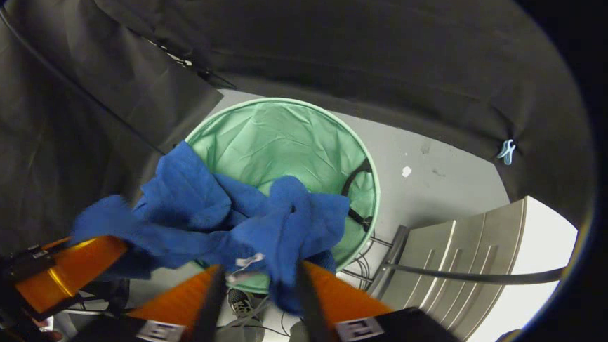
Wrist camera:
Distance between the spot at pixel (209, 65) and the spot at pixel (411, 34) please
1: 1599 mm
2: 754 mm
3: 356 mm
2
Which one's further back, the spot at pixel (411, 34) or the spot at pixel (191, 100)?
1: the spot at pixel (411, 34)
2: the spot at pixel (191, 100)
2
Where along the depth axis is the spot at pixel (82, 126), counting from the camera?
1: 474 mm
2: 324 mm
1
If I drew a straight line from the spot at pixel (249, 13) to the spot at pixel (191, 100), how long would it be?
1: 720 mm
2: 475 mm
2
